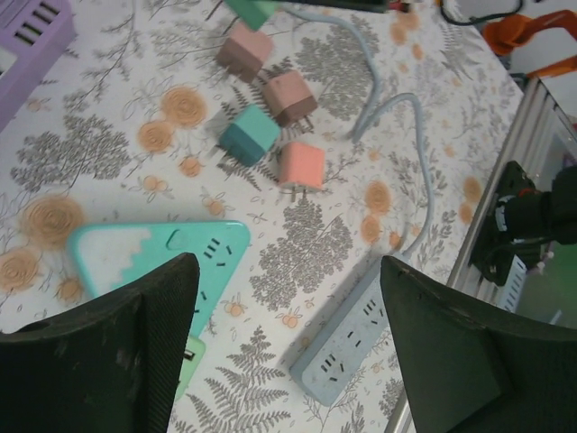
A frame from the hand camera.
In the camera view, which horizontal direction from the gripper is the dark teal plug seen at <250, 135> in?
left

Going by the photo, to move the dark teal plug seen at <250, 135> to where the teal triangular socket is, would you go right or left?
left

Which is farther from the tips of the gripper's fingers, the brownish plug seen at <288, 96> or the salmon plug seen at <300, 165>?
the brownish plug

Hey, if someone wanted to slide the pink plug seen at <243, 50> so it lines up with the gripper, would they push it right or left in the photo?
right

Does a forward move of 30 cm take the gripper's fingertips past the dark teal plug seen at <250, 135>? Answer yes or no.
yes

